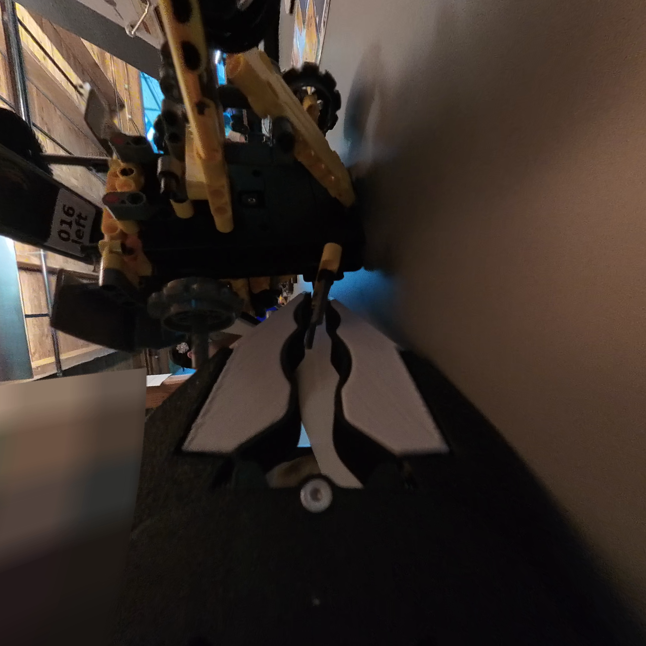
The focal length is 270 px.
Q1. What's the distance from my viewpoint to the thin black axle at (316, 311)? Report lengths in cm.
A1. 12.5 cm.

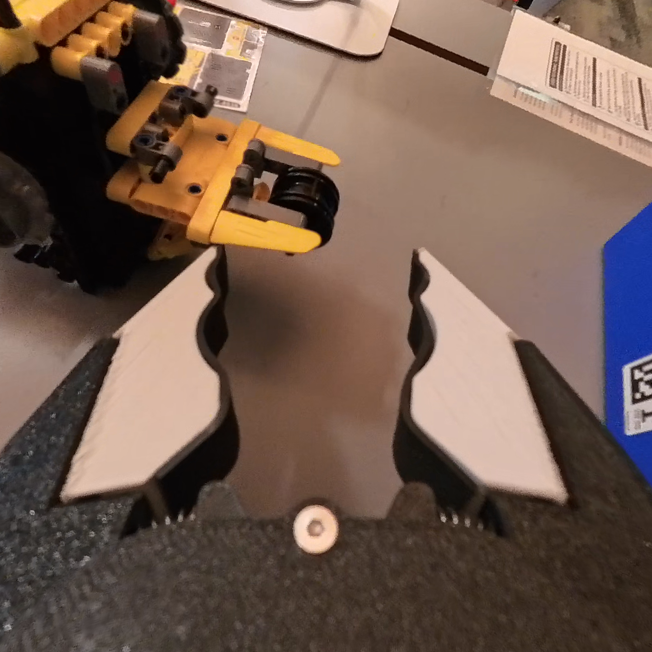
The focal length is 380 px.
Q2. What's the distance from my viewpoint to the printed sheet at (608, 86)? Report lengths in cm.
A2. 39.7 cm.

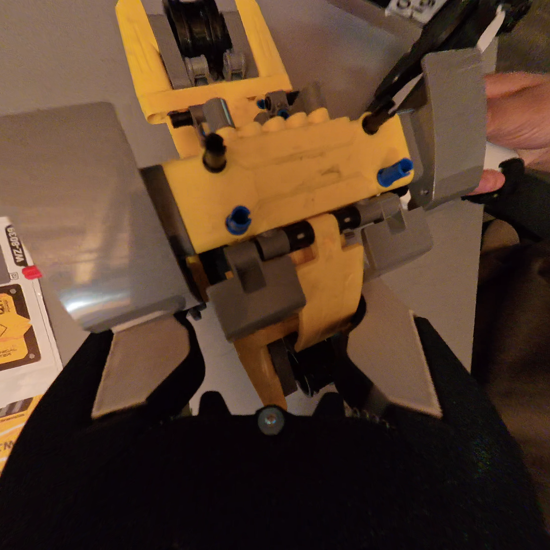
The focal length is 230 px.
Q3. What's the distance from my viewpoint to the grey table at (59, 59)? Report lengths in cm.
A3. 14.8 cm.

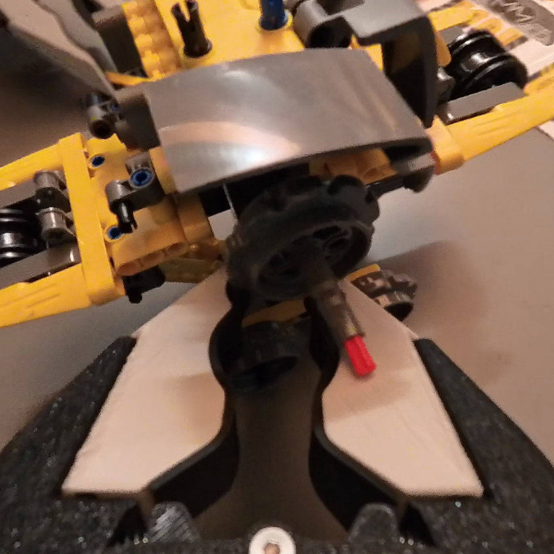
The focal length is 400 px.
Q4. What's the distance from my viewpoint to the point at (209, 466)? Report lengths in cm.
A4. 6.7 cm.

